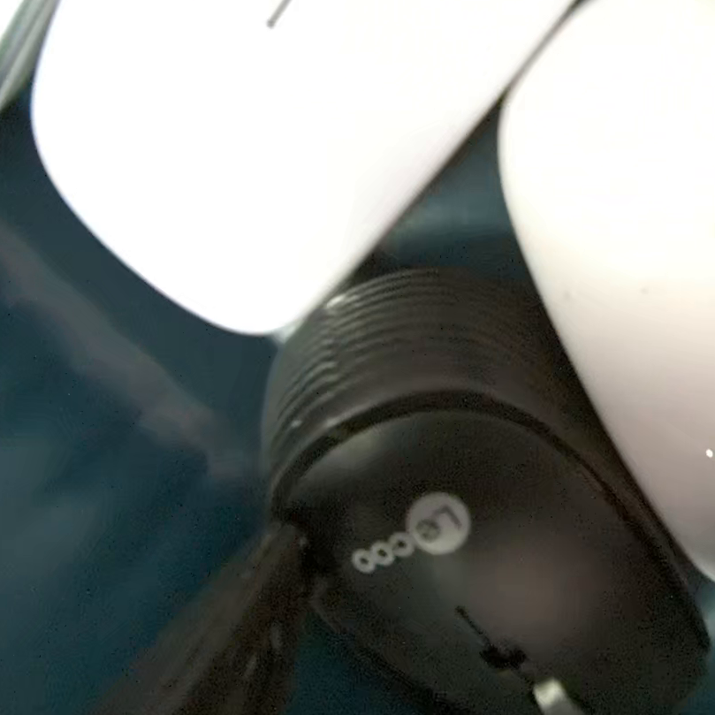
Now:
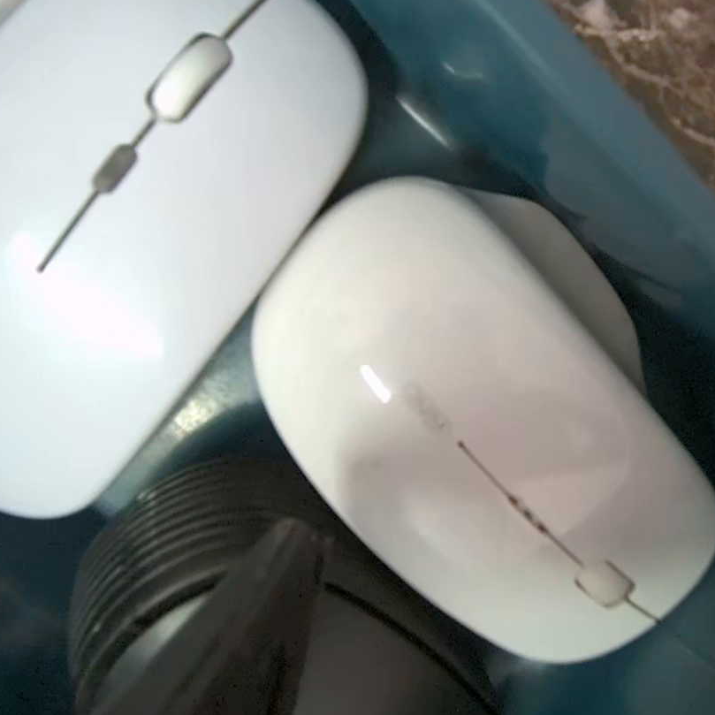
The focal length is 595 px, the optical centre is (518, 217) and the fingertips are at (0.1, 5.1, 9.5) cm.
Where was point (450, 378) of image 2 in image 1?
out of view
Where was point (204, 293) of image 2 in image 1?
[455, 71]
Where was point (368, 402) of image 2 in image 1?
[661, 224]
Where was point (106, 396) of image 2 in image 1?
[332, 191]
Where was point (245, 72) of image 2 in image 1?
out of view
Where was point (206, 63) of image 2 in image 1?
out of view
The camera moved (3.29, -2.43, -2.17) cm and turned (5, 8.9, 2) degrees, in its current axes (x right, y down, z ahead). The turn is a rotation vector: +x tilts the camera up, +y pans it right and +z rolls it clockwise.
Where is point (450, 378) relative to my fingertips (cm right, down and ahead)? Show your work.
Same point in image 1: out of view, so can't triangulate
Depth ≈ 10.4 cm
Right of the camera ≈ -1.2 cm
Down from the camera ≈ 2.6 cm
Offset = (right, down, depth) − fingertips = (-1.2, 2.6, 10.4) − (0.1, 5.1, 9.5) = (-1.3, -2.5, 0.9) cm
Between the fingers? no
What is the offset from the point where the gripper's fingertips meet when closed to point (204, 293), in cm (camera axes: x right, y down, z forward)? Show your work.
Same point in image 1: (455, 71)
Lens distortion: small
Corrected for the turn = (455, 71) rotated by (-5, -8.9, -2) degrees = (357, 126)
Shift in y = 126 − 293 = -167 px
Pixels from centre = 126 − 217 = -91 px
Depth = (focal length × move down − pixels from centre × move ahead) / shift = (595 × (-2.43) − (-91) × (-2.17)) / (-167) = (-1445.85 − 197.47) / (-167) = -1643.32 / (-167) = 9.8 cm
Right of the camera = (x − centre x) × depth / focal length = (204 − 518) × 9.8 / 595 = -5.2 cm
Down from the camera = (y − centre y) × depth / focal length = (293 − 217) × 9.8 / 595 = 1.3 cm
Offset = (right, down, depth) − fingertips = (-5.2, 1.3, 9.8) − (0.1, 5.1, 9.5) = (-5.3, -3.8, 0.3) cm
Between the fingers? no
